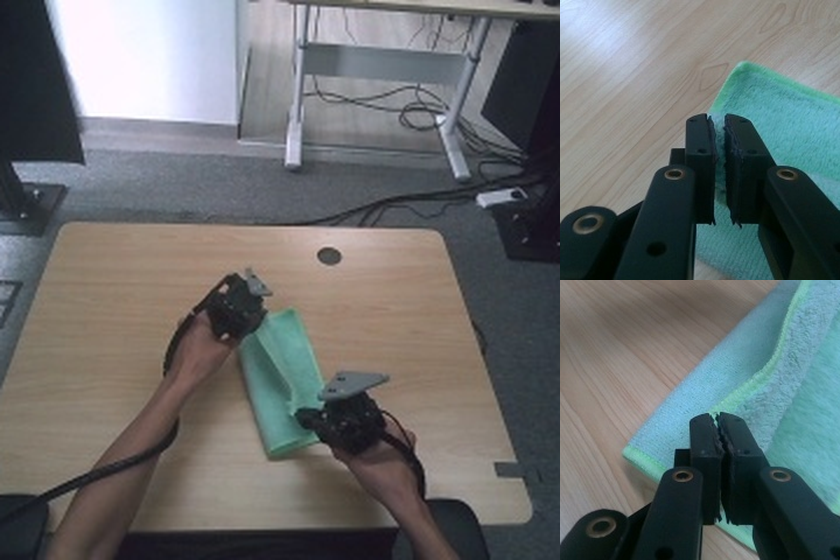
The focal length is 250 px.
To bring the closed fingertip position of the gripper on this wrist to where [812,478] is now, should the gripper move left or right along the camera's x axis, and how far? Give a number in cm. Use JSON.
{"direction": "right", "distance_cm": 6.4}

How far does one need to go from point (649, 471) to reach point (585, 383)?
9.8cm

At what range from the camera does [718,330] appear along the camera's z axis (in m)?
0.224

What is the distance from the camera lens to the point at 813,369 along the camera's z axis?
0.199 m

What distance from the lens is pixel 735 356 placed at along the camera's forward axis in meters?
0.203

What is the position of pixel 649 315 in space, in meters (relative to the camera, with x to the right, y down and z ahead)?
(-0.048, -0.099, 0.238)

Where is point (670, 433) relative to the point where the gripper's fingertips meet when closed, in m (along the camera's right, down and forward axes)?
(-0.026, 0.003, 0.061)

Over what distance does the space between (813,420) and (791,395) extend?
0.90 inches

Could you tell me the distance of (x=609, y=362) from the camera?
212 millimetres

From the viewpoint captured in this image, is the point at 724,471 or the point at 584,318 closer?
the point at 724,471

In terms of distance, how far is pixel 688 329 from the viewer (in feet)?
0.743

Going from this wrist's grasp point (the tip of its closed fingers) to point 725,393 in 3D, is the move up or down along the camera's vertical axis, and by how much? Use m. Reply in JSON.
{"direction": "up", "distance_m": 0.026}

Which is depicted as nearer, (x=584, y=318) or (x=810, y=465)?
(x=810, y=465)

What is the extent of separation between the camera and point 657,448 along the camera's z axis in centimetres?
16.8

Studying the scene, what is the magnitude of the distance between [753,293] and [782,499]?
23.7cm

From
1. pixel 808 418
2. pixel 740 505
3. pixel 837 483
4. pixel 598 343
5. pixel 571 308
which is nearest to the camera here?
pixel 740 505

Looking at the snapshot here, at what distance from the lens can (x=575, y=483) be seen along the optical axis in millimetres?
162

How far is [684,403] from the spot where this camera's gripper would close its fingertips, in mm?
77

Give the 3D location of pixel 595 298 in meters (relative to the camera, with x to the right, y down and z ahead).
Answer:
(-0.108, -0.126, 0.257)

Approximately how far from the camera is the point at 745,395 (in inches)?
6.49

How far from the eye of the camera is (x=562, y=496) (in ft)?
0.518

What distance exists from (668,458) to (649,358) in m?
0.093

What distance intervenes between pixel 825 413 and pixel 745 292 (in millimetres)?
147

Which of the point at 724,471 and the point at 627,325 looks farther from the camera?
the point at 627,325

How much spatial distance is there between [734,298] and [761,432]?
150 millimetres

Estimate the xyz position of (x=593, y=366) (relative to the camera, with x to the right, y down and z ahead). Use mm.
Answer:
(-90, -45, 210)

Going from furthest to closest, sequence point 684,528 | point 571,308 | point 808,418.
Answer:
point 571,308, point 808,418, point 684,528
